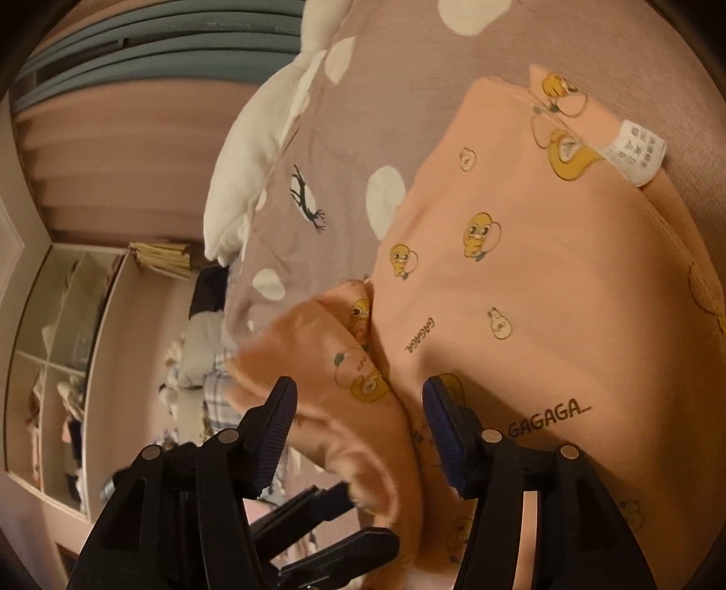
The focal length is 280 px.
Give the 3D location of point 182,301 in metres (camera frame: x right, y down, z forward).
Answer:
(-1.126, -0.069, 1.492)

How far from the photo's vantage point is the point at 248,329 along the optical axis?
0.640m

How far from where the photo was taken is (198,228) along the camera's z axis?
1358mm

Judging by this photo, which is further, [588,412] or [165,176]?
[165,176]

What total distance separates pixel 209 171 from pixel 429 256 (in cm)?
135.3

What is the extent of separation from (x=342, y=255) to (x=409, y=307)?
18.4 centimetres

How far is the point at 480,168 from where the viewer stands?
0.110 m

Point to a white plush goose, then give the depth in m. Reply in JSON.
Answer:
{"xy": [259, 136], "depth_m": 0.436}

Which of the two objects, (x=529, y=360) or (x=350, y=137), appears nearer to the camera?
(x=529, y=360)

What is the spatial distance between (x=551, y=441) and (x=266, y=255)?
48.4 cm

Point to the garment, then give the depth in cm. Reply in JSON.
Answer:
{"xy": [522, 282], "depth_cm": 9.0}

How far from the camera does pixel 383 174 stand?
22.1 centimetres

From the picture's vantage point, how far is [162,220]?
48.55 inches

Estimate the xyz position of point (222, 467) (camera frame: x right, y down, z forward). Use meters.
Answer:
(-0.038, 0.042, 0.061)

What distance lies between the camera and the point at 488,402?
10.2cm

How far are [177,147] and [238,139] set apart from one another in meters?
0.834

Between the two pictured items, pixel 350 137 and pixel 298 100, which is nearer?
pixel 350 137

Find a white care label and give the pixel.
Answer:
(638,154)

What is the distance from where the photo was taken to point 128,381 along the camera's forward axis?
120.1 cm

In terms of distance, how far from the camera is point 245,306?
561 mm
